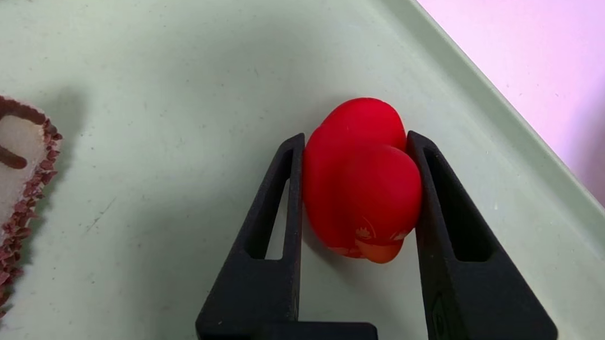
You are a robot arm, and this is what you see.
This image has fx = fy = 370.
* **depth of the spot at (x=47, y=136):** 10 centimeters
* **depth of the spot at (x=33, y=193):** 10 centimeters
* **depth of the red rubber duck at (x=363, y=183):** 9 centimeters
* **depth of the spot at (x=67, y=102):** 12 centimeters
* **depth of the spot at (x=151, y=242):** 12 centimeters
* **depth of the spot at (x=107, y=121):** 12 centimeters
